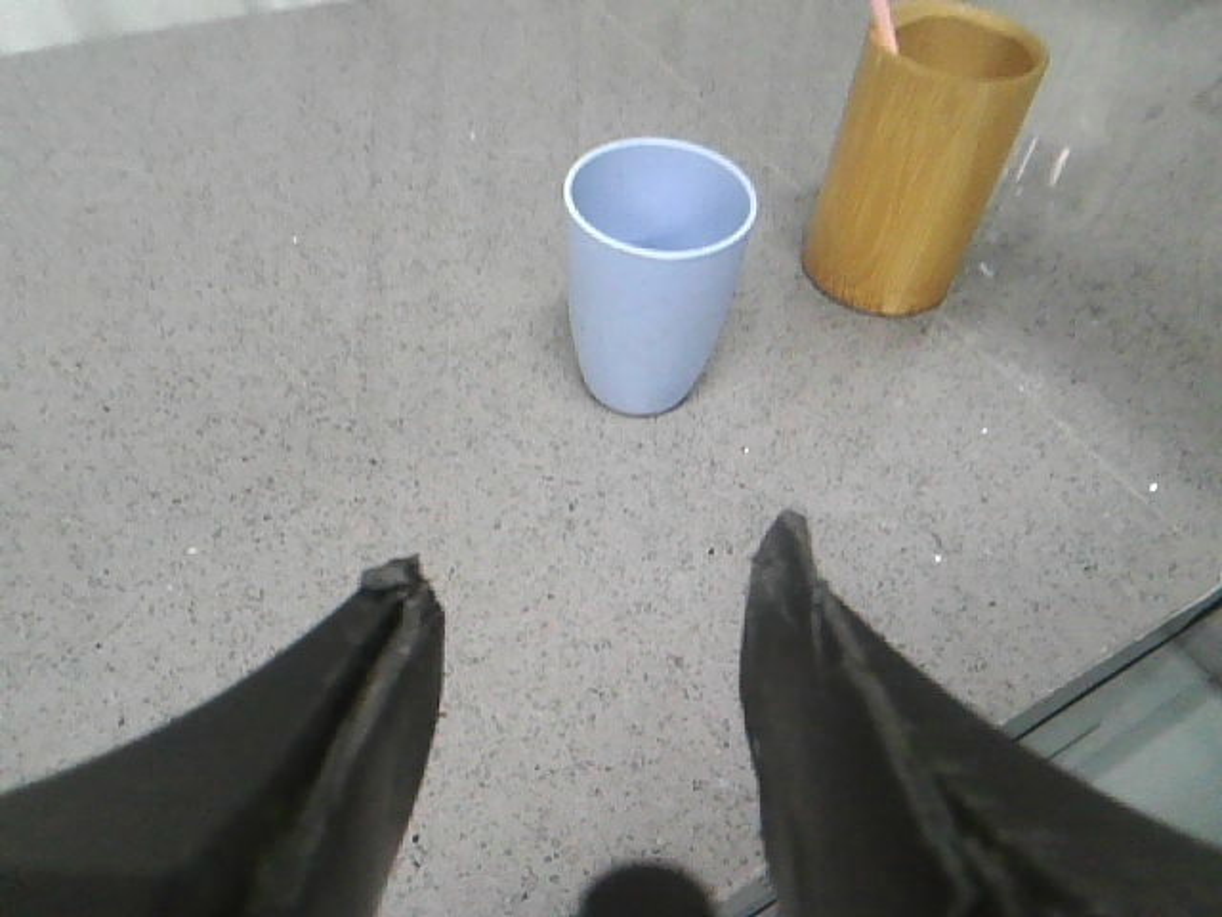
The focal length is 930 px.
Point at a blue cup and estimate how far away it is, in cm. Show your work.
Position in the image: (659, 209)
Endpoints: (657, 139), (670, 408)
Apparent size = √((670 − 657)² + (408 − 139)²) = 269 px
True size ≈ 11.9 cm
Distance from the camera = focal length × true size / apparent size = 930 × 11.9 / 269 = 41.1 cm
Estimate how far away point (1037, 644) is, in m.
0.373
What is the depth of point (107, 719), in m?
0.329
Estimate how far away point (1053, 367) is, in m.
0.482
